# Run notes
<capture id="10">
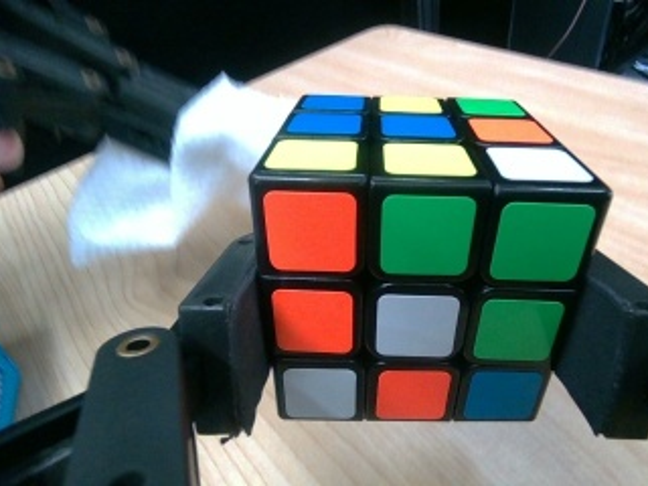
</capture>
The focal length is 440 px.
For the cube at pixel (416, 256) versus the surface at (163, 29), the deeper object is the surface at (163, 29).
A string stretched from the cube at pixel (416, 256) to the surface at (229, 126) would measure 104 millimeters.
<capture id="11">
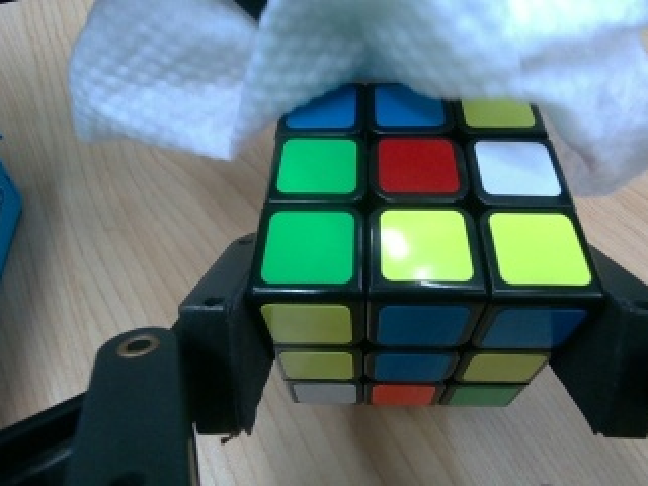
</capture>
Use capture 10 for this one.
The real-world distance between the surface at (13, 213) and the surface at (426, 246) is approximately 370 millimeters.
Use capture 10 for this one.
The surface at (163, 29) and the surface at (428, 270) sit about 781 millimeters from each other.
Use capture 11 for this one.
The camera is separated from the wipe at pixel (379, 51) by 80 millimeters.
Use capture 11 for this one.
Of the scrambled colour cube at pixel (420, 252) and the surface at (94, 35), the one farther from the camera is the surface at (94, 35).
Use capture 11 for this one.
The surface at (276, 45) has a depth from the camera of 81 millimeters.
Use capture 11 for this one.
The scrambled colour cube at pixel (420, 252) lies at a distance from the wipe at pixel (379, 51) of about 41 millimeters.
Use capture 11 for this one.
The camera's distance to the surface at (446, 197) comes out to 68 millimeters.
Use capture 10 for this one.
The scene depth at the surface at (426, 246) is 71 millimeters.
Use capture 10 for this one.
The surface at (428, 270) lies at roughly 73 millimeters from the camera.
